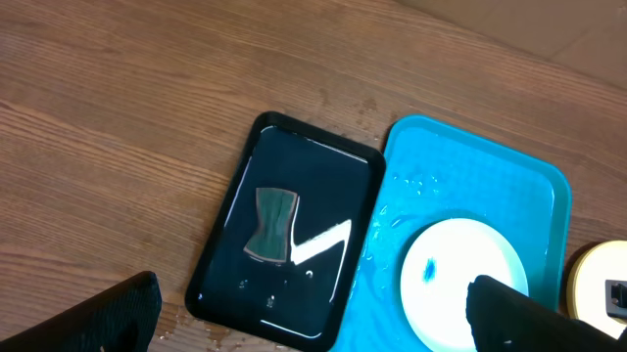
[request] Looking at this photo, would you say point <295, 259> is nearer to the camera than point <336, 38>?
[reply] yes
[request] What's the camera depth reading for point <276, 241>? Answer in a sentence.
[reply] The camera's distance to point <276, 241> comes out to 42.4 centimetres.
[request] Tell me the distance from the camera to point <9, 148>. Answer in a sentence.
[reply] The scene depth at point <9, 148> is 40.3 centimetres.
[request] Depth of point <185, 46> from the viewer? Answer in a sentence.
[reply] Point <185, 46> lies at roughly 46.5 centimetres from the camera.
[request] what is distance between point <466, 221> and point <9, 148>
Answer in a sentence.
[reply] Point <466, 221> and point <9, 148> sit about 62.4 centimetres from each other.
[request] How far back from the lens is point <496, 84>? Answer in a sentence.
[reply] The scene depth at point <496, 84> is 52.7 centimetres.
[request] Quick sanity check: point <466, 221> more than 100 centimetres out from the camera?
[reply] no
